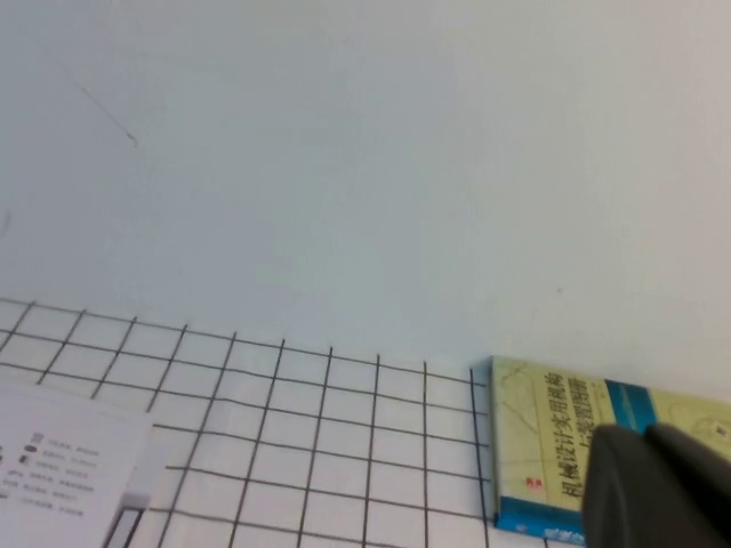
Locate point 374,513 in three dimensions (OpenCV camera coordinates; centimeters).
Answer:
(0.9, 17.5, 54.4)

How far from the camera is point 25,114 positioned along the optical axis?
56.8cm

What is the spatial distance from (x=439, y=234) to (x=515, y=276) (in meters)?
0.084

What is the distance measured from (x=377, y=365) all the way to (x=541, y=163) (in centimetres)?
24.7

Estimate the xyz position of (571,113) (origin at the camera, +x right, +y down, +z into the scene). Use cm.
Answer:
(16.1, -13.5, 53.7)

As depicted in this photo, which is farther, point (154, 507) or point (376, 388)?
point (376, 388)

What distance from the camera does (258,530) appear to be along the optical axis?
0.516 metres

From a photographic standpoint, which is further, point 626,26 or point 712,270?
point 712,270

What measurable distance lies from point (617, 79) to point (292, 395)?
37.3cm

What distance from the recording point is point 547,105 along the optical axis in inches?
21.04

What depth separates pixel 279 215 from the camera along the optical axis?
23.90 inches

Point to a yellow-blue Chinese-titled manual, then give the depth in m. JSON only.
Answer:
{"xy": [548, 440], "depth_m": 0.608}

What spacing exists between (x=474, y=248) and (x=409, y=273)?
0.063 m

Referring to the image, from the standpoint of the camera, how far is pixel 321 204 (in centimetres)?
59.9

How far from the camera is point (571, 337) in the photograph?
2.202 ft

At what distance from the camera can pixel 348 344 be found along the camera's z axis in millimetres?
681

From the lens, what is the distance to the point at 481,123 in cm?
54.6
